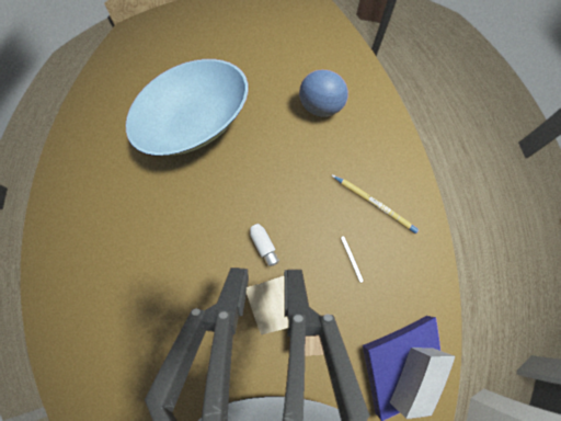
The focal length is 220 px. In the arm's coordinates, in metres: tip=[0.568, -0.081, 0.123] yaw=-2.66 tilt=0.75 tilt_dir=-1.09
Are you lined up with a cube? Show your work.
Cube: pixel (267, 305)
Spot straight below the gripper: (271, 275)
Error right in the picture ≈ -0.001 m
Error up in the picture ≈ -0.028 m
Picture right, in the arm's axes = (cos(yaw), sin(yaw)) = (cos(-2.66), sin(-2.66)) = (-0.886, -0.463)
Picture up, in the arm's axes = (-sin(yaw), cos(yaw)) = (0.463, -0.886)
Move = error right * picture right + error up * picture up = -0.001 * (-0.886, -0.463) + (-0.028) * (0.463, -0.886) = (-0.012, 0.025) m
New position = tip + move = (0.568, -0.081) + (-0.012, 0.025) = (0.556, -0.056) m
Distance to move = sqrt((-0.012)^2 + 0.025^2) = 0.028 m
Lined up (within 0.02 m)? 0.028 >= 0.02, so no
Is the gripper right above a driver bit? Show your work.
Driver bit: pixel (352, 259)
Spot straight below the gripper: (271, 275)
Error right in the picture ≈ 0.090 m
Error up in the picture ≈ 0.016 m
Picture right, in the arm's axes = (cos(yaw), sin(yaw)) = (cos(-2.66), sin(-2.66)) = (-0.886, -0.463)
Picture up, in the arm's axes = (-sin(yaw), cos(yaw)) = (0.463, -0.886)
Move = error right * picture right + error up * picture up = 0.090 * (-0.886, -0.463) + 0.016 * (0.463, -0.886) = (-0.072, -0.056) m
New position = tip + move = (0.568, -0.081) + (-0.072, -0.056) = (0.496, -0.137) m
Distance to move = sqrt((-0.072)^2 + (-0.056)^2) = 0.091 m
Lined up (within 0.02 m)? 0.091 >= 0.02, so no
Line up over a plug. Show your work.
Plug: pixel (264, 245)
Spot straight below the gripper: (271, 275)
Error right in the picture ≈ -0.008 m
Error up in the picture ≈ 0.030 m
Picture right, in the arm's axes = (cos(yaw), sin(yaw)) = (cos(-2.66), sin(-2.66)) = (-0.886, -0.463)
Picture up, in the arm's axes = (-sin(yaw), cos(yaw)) = (0.463, -0.886)
Move = error right * picture right + error up * picture up = -0.008 * (-0.886, -0.463) + 0.030 * (0.463, -0.886) = (0.021, -0.023) m
New position = tip + move = (0.568, -0.081) + (0.021, -0.023) = (0.589, -0.104) m
Distance to move = sqrt(0.021^2 + (-0.023)^2) = 0.031 m
Lined up before the move (within 0.02 m)? 0.031 >= 0.02, so no
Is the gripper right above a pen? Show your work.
Pen: pixel (377, 204)
Spot straight below the gripper: (271, 275)
Error right in the picture ≈ 0.125 m
Error up in the picture ≈ 0.081 m
Picture right, in the arm's axes = (cos(yaw), sin(yaw)) = (cos(-2.66), sin(-2.66)) = (-0.886, -0.463)
Picture up, in the arm's axes = (-sin(yaw), cos(yaw)) = (0.463, -0.886)
Move = error right * picture right + error up * picture up = 0.125 * (-0.886, -0.463) + 0.081 * (0.463, -0.886) = (-0.073, -0.130) m
New position = tip + move = (0.568, -0.081) + (-0.073, -0.130) = (0.495, -0.211) m
Distance to move = sqrt((-0.073)^2 + (-0.130)^2) = 0.149 m
Lined up (within 0.02 m)? 0.149 >= 0.02, so no
